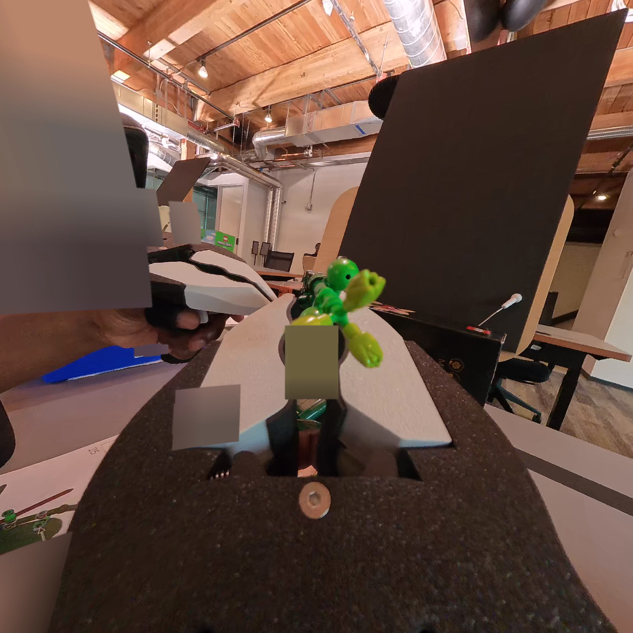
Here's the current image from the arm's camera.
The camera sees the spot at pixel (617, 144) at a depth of 402.6 centimetres.
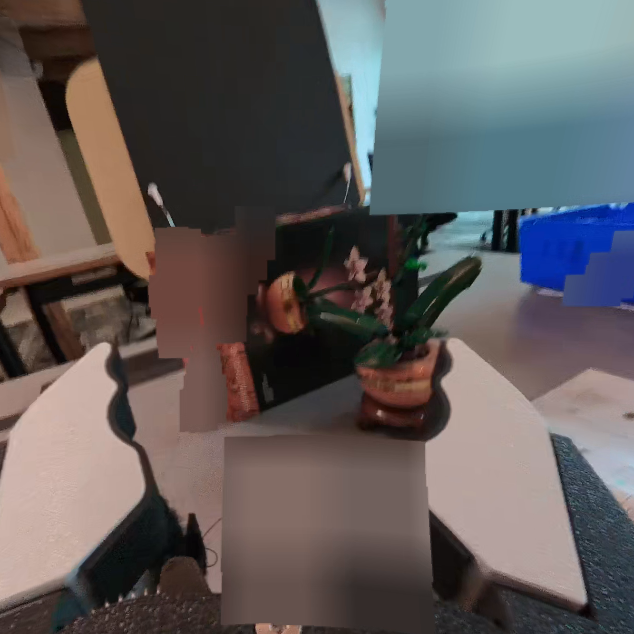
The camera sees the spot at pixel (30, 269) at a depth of 162.9 centimetres.
